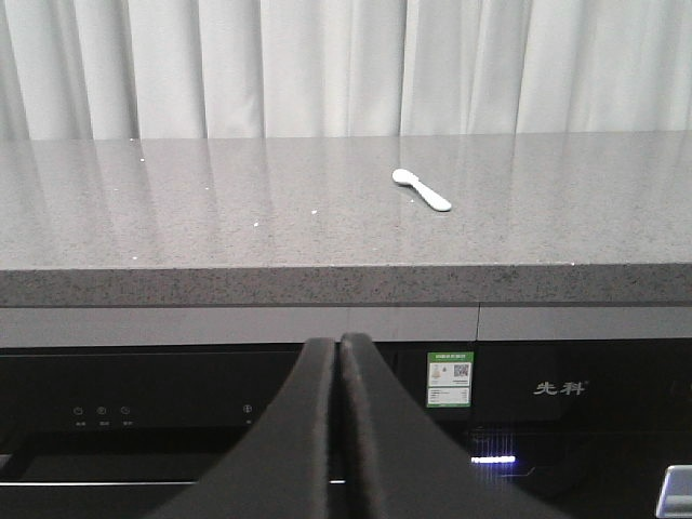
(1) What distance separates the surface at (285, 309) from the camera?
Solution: ~51.5 cm
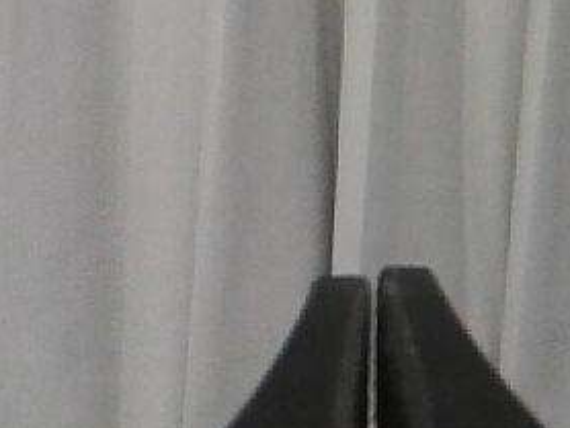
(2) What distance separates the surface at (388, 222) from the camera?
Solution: ~77.9 cm
